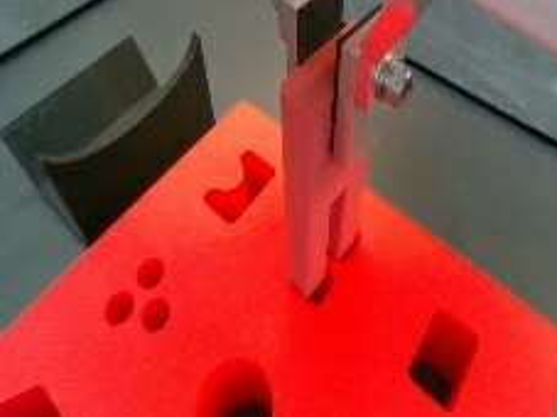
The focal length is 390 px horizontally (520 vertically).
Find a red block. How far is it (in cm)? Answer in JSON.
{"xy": [415, 391], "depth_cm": 17.7}
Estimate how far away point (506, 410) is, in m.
0.17
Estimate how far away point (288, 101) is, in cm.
13.1
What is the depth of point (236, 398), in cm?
20.3
